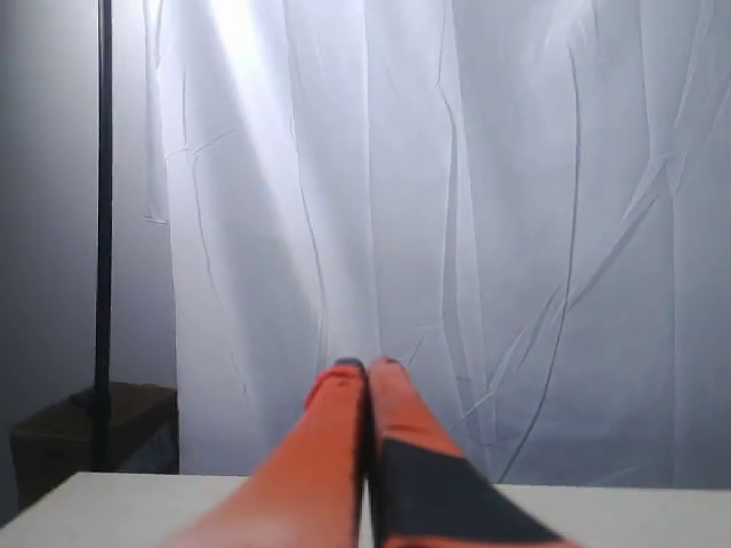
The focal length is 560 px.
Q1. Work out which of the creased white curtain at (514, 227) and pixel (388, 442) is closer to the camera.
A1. pixel (388, 442)

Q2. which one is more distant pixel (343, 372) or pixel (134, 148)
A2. pixel (134, 148)

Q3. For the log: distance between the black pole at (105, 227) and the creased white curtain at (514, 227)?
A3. 22.8 inches

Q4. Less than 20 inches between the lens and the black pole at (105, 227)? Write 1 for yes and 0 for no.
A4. 0

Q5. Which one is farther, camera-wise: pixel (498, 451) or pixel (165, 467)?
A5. pixel (165, 467)

